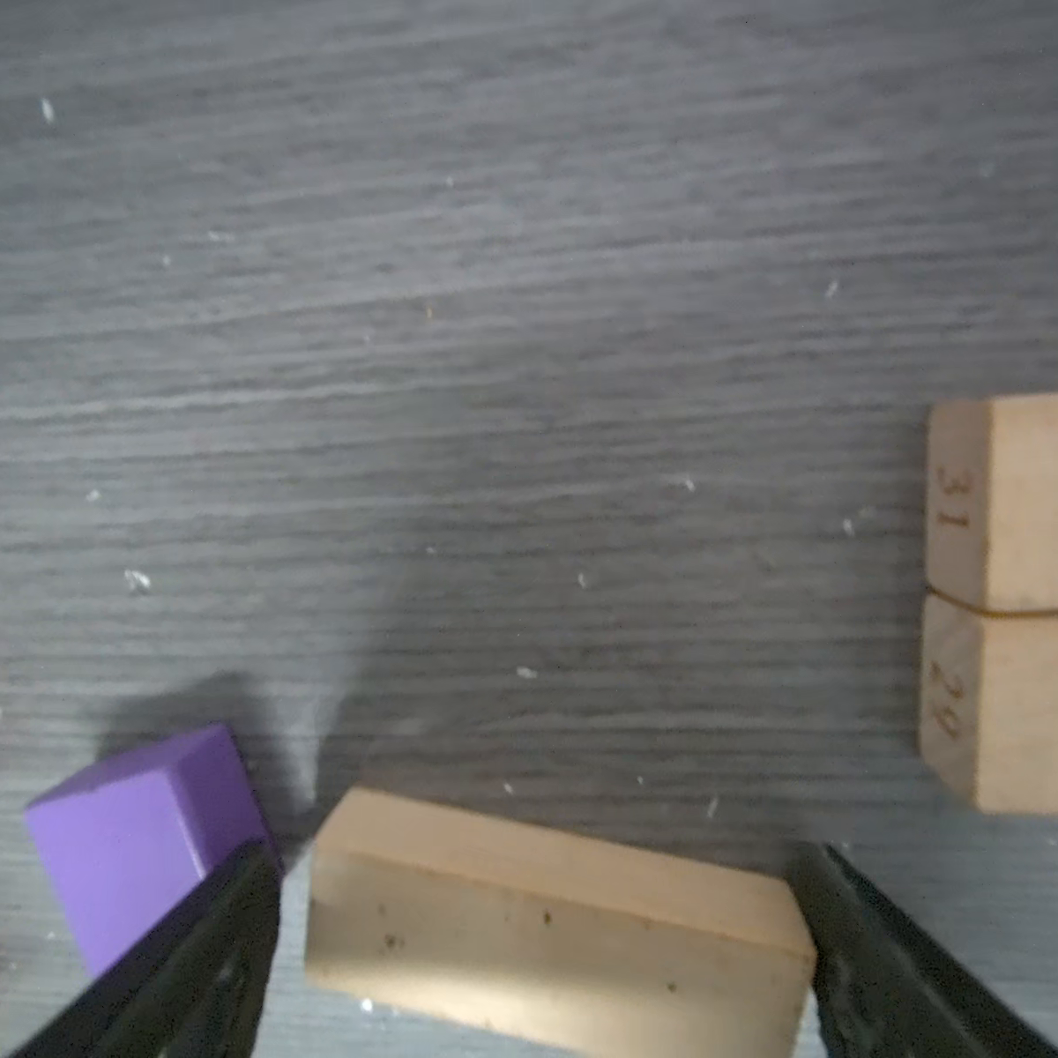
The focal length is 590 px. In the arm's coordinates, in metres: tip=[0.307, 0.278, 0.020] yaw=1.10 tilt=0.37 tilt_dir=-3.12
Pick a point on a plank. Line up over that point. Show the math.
Plank: pixel (552, 944)
Where the gripper would land: (534, 870)
Gap right in the image ≈ 0.005 m
Gap up in the image ≈ -0.005 m
Image right, in the arm's axes = (cos(yaw), sin(yaw)) = (cos(1.10), sin(1.10)) = (0.454, 0.891)
Image up, in the arm's axes = (-sin(yaw), cos(yaw)) = (-0.891, 0.454)
Move = gap right · image right + gap up · image up = 0.005 · (0.454, 0.891) + (-0.005) · (-0.891, 0.454) = (0.007, 0.002) m
Goal = tip + move = (0.307, 0.278) + (0.007, 0.002) = (0.314, 0.280) m
Distance to move = √(0.007² + 0.002²) = 0.007 m
Lined up already (within 0.02 m)? 0.007 < 0.02, so yes
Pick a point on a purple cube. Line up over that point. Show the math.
Purple cube: pixel (148, 834)
Where the gripper would land: (534, 870)
Gap right in the image ≈ -0.058 m
Gap up in the image ≈ 0.006 m
Image right, in the arm's axes = (cos(yaw), sin(yaw)) = (cos(1.10), sin(1.10)) = (0.454, 0.891)
Image up, in the arm's axes = (-sin(yaw), cos(yaw)) = (-0.891, 0.454)
Move = gap right · image right + gap up · image up = -0.058 · (0.454, 0.891) + 0.006 · (-0.891, 0.454) = (-0.032, -0.049) m
Goal = tip + move = (0.307, 0.278) + (-0.032, -0.049) = (0.275, 0.229) m
Distance to move = √((-0.032)² + (-0.049)²) = 0.059 m
Lined up already (within 0.02 m)? 0.059 ≥ 0.02, so no
